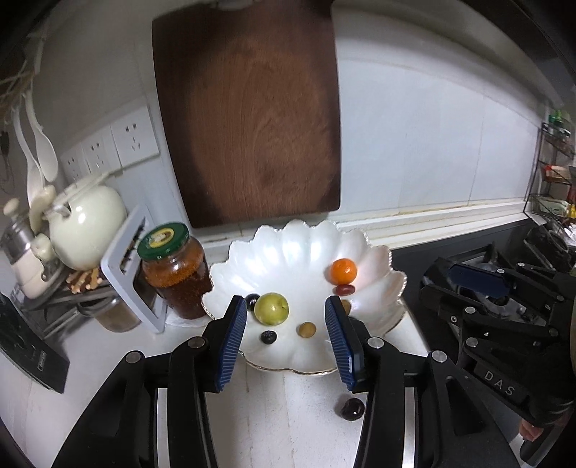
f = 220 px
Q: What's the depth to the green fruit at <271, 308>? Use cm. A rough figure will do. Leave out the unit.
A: 29
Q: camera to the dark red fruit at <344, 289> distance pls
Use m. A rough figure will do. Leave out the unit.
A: 0.33
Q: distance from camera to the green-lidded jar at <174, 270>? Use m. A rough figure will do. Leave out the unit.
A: 0.27
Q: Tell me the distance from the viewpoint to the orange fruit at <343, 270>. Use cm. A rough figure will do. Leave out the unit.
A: 34
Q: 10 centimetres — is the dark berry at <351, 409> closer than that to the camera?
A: no
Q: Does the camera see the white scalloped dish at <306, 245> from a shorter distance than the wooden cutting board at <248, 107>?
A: no
